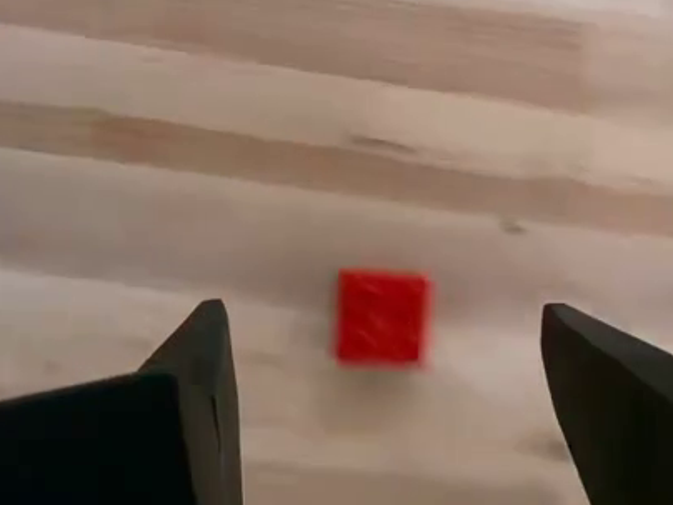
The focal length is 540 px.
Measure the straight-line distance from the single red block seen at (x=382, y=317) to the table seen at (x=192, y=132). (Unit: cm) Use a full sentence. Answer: A string stretched from the single red block seen at (x=382, y=317) to the table seen at (x=192, y=132) would measure 10.0 cm.
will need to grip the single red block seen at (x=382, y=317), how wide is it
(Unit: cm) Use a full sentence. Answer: Measured across, the single red block seen at (x=382, y=317) comes to 3.2 cm.
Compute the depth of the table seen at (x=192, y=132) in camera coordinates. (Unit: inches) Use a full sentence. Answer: The estimated depth of the table seen at (x=192, y=132) from the camera is 8.0 in.
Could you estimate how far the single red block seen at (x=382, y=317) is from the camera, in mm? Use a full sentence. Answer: From the viewpoint of this photo, the single red block seen at (x=382, y=317) is 187 mm away.
